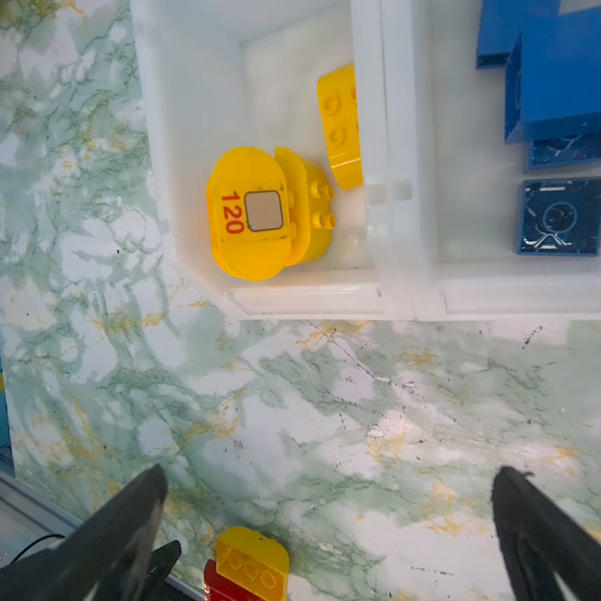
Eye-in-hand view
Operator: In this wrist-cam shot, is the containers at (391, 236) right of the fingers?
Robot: yes
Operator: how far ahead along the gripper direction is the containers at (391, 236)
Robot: 6.3cm
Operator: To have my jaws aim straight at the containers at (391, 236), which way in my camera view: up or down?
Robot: up
